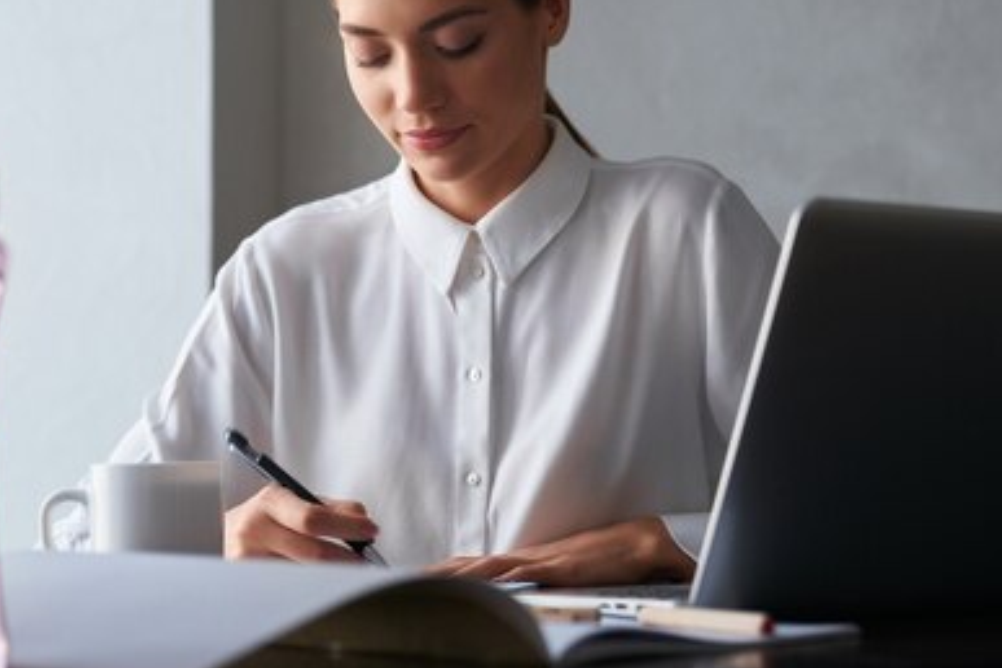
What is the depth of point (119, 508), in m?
1.347
